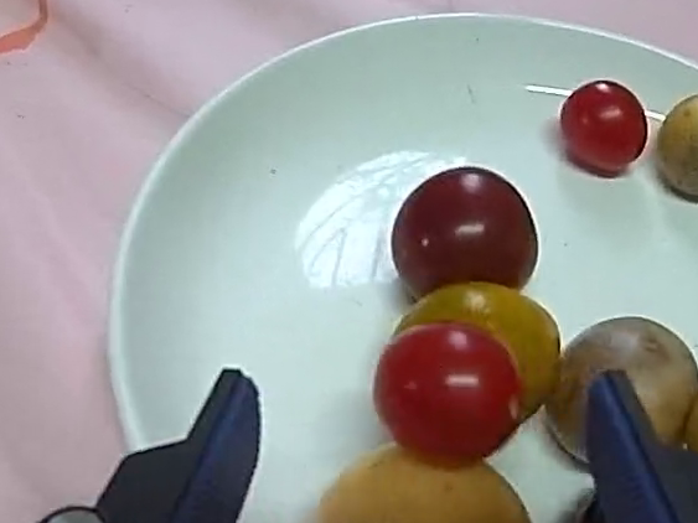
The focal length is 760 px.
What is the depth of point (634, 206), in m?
0.263
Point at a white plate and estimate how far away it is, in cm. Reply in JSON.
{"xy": [257, 238], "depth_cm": 22.1}
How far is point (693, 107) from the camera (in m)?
0.260
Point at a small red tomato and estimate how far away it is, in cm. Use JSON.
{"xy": [450, 389], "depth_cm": 14.1}
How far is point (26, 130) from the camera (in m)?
0.249
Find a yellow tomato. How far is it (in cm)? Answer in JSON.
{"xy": [518, 322], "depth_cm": 17.6}
